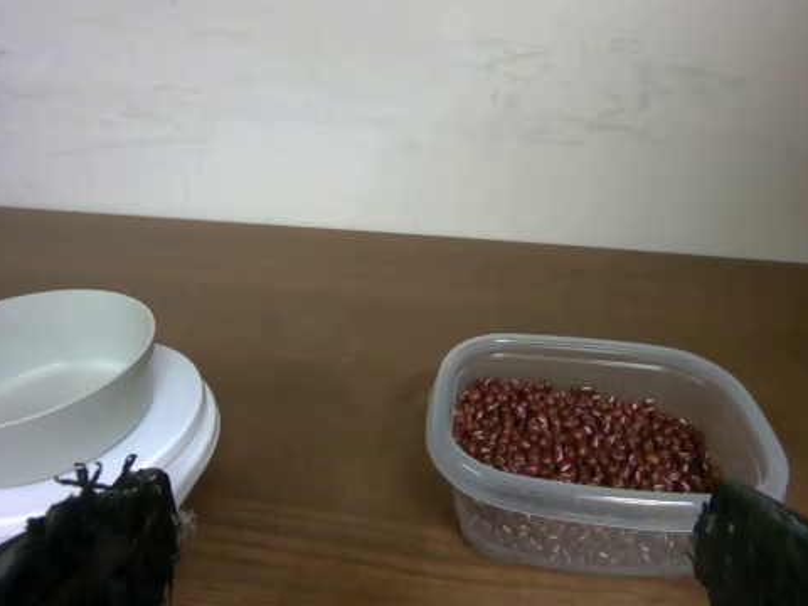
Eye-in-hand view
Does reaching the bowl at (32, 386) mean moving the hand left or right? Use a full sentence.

The bowl at (32, 386) lies to the gripper's left.

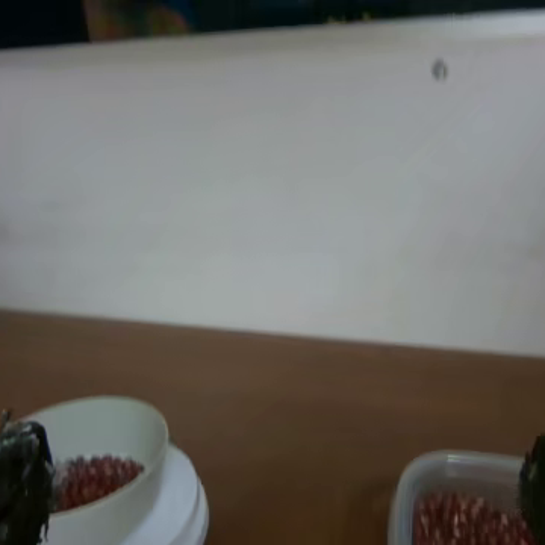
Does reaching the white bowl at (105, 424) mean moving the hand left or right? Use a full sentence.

The white bowl at (105, 424) lies to the gripper's left.

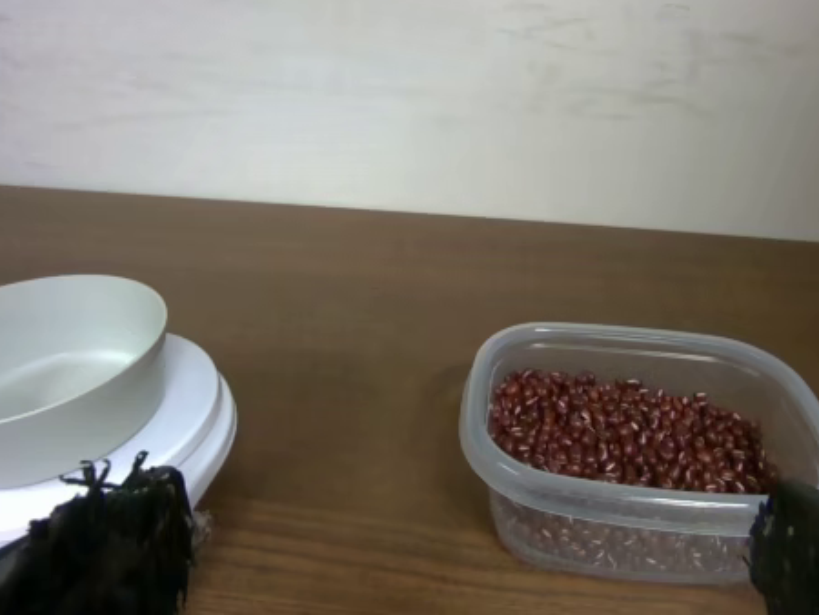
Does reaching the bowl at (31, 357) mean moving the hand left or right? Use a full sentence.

The bowl at (31, 357) lies to the gripper's left.

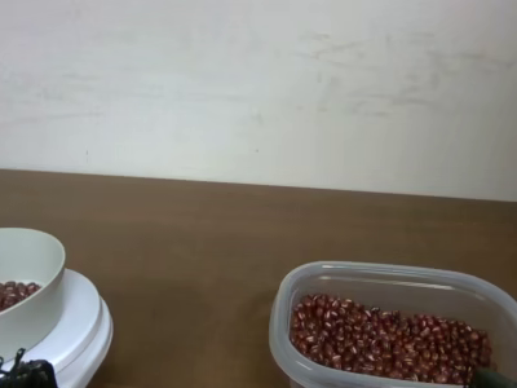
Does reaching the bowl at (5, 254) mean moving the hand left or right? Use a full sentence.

The bowl at (5, 254) lies to the gripper's left.

